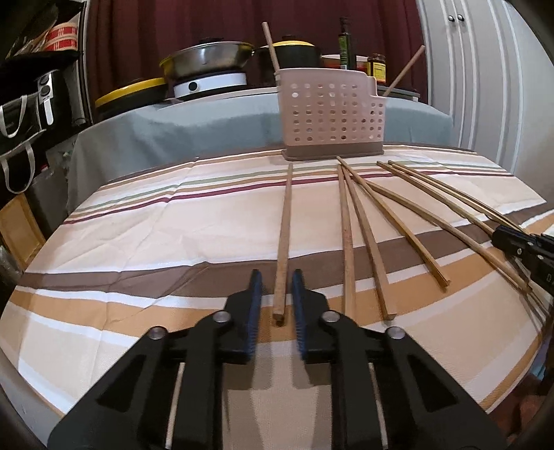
What is the distance between the camera and the surface at (370, 214) in centimeters? Reply in plain English.

Approximately 18.8 centimeters.

Work out how far the surface at (354, 98) is from the camera's viewpoint. I need it in centimeters. Reply in plain English.

27.8 centimeters or so.

From where this photo was taken, how far away is the surface at (341, 135) in centimeters? Reply in plain English.

The surface at (341, 135) sits about 31.2 centimeters away.

depth from camera for the surface at (173, 306)
I need it in centimeters. Reply in plain English.

Approximately 11.9 centimeters.

So how far away from us is the surface at (367, 250) in this picture in centimeters? Reply in plain English.

Somewhere near 14.9 centimeters.

What's the z-distance of the surface at (377, 200) from the camera in centimeters? Reply in plain English.

I'd say 20.2 centimeters.

